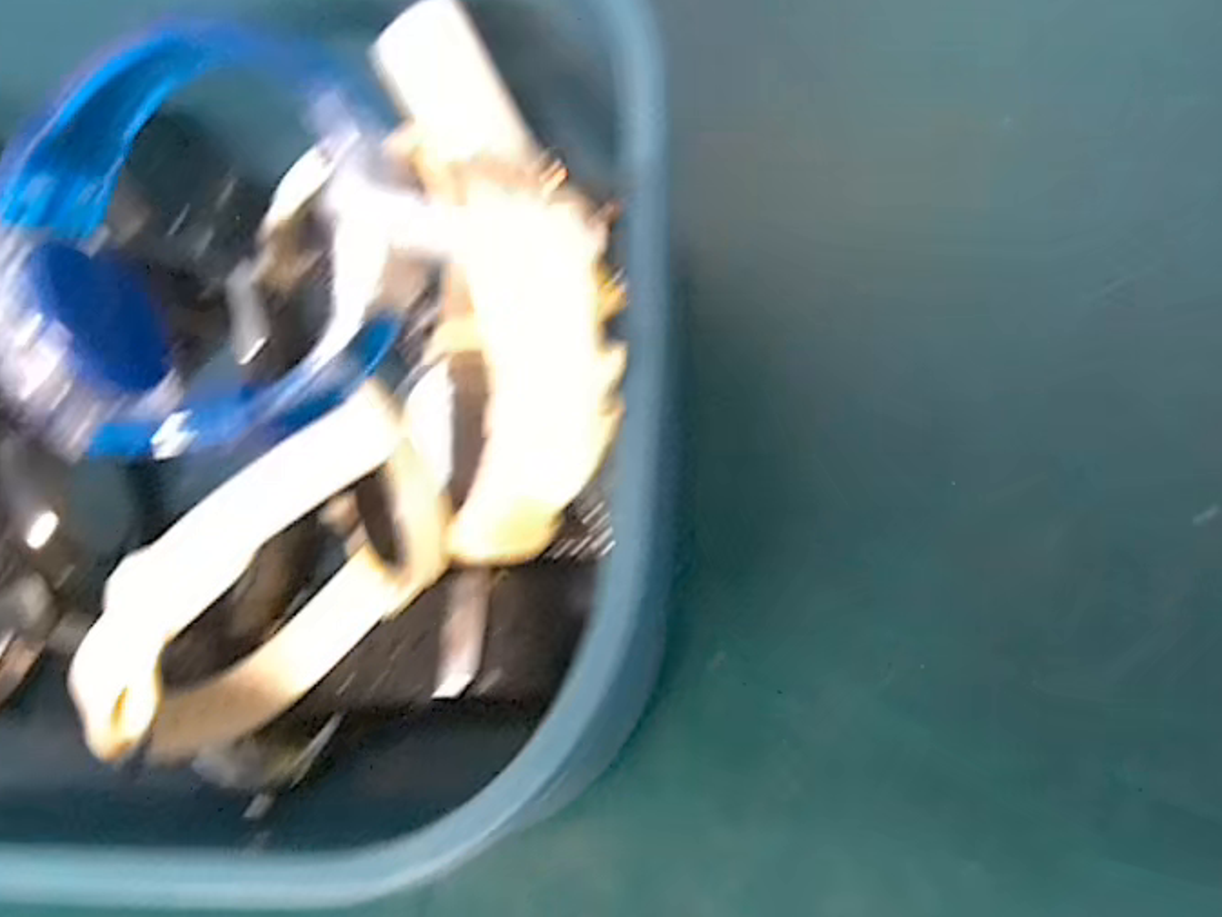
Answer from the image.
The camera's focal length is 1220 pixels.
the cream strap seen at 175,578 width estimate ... 4 centimetres
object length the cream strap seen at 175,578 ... 8 centimetres
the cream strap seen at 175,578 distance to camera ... 21 centimetres
